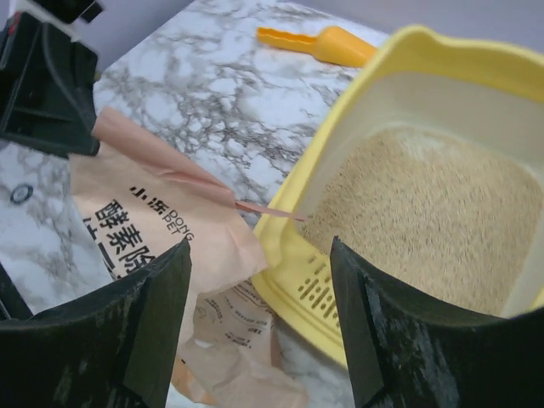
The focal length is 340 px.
With respect to the gripper, is the litter box at <473, 91> located on the left or on the right?

Right, judging by the image.

In the direction the gripper is pointing, how far off is the litter box at <473, 91> in millimeters?

About 287 millimetres along the axis.

